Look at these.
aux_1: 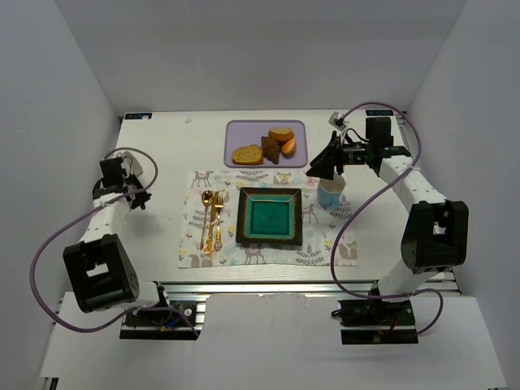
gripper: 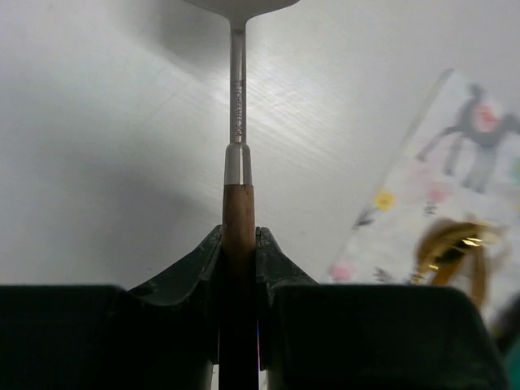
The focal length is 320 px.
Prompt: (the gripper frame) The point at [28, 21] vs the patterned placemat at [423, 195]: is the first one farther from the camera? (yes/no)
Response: no

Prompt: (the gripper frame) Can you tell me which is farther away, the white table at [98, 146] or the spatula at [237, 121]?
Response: the white table

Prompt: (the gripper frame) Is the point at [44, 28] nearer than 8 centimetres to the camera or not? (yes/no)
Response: no

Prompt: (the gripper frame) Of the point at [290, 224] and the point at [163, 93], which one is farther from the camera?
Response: the point at [290, 224]

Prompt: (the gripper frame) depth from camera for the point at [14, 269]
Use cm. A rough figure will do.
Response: 21 centimetres

